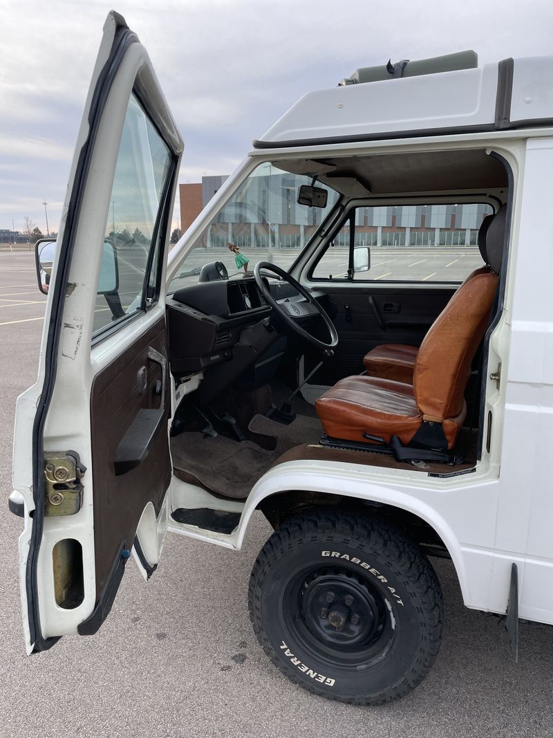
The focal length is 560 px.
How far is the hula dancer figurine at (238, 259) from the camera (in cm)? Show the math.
Edge pixels: (232, 243), (246, 276)
True size ≈ 20.6 cm
Apparent size = √((246 - 232)² + (276 - 243)²) = 36 px
Distance from the camera = focal length · true size / apparent size = 560 · 20.6 / 36 = 320.4 cm
